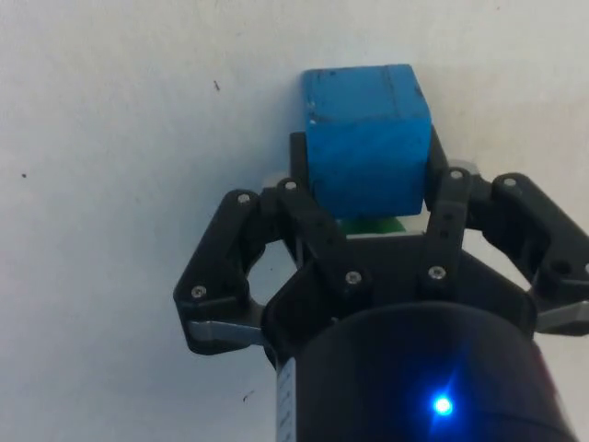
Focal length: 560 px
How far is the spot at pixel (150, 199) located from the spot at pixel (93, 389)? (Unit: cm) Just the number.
18.3
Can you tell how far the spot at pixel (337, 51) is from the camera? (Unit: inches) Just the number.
9.8
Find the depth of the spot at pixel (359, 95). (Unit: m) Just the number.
0.229
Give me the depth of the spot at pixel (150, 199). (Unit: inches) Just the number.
11.7
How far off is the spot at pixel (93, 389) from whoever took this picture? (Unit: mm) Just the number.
407
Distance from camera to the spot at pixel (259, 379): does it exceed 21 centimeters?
Yes.
